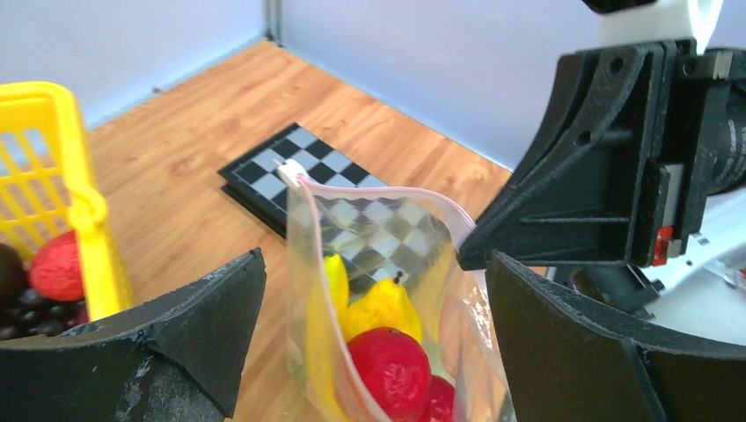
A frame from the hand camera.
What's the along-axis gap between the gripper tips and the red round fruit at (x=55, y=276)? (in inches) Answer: around 3.7 in
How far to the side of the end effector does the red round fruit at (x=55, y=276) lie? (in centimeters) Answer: left by 30.2 cm
